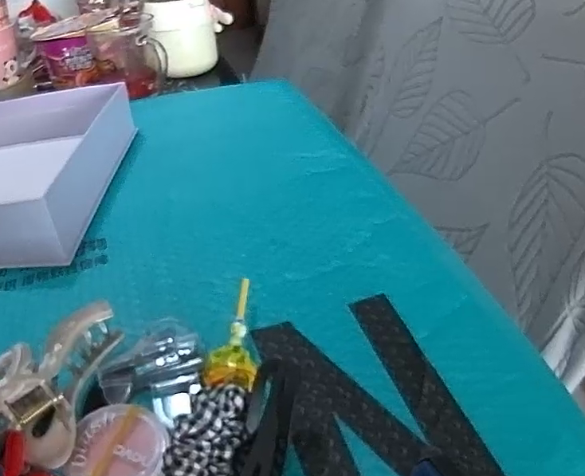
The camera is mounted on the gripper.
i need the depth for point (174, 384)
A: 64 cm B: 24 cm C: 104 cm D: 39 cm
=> B
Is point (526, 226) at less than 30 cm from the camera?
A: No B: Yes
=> A
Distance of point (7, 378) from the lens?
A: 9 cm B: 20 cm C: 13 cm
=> B
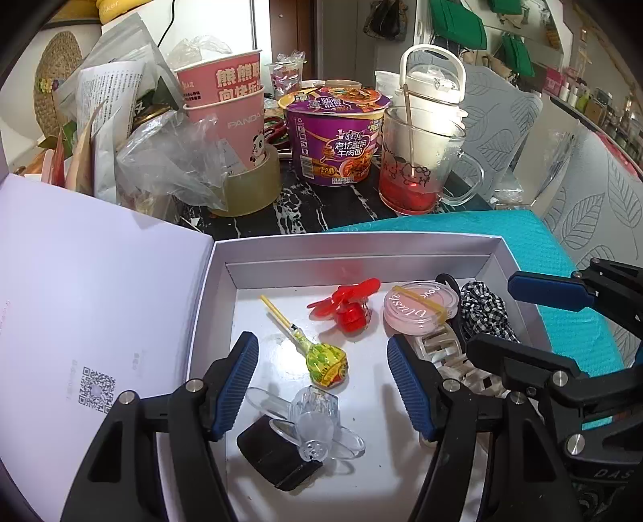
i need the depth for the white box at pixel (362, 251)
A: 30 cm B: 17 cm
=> B
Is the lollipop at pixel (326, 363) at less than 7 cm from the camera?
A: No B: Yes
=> A
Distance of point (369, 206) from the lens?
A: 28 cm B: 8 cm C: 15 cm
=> A
